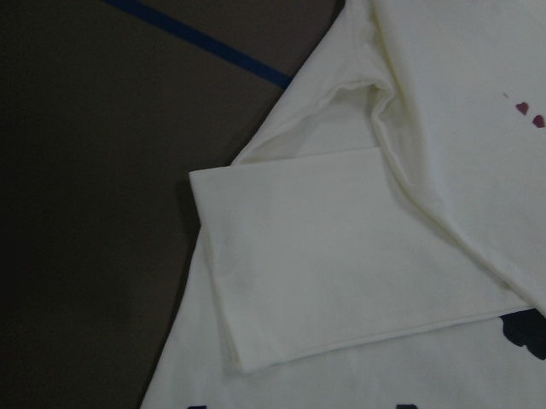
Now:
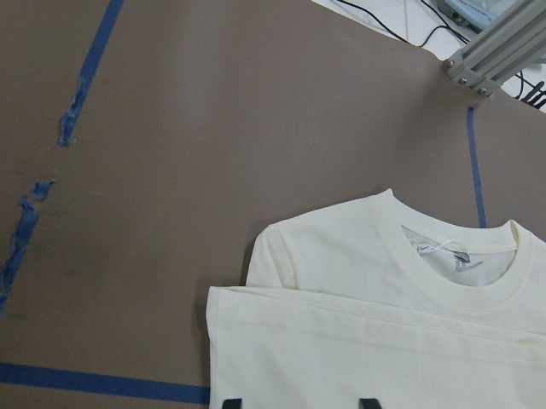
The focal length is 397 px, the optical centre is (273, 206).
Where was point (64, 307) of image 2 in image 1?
out of view
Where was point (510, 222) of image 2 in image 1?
out of view
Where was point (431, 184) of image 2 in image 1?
out of view
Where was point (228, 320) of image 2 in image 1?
out of view
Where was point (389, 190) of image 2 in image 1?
out of view
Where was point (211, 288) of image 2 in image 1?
out of view
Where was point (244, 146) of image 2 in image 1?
out of view
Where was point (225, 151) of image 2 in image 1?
out of view
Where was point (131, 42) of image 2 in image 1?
out of view
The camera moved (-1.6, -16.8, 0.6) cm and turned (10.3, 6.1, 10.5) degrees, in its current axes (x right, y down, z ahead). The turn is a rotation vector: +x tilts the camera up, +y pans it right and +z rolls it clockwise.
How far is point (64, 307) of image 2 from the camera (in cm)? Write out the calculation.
In image 1: out of view, so can't triangulate
Estimated depth ≈ 23.8 cm
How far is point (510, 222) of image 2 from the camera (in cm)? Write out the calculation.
In image 1: out of view, so can't triangulate
Estimated depth ≈ 43.7 cm
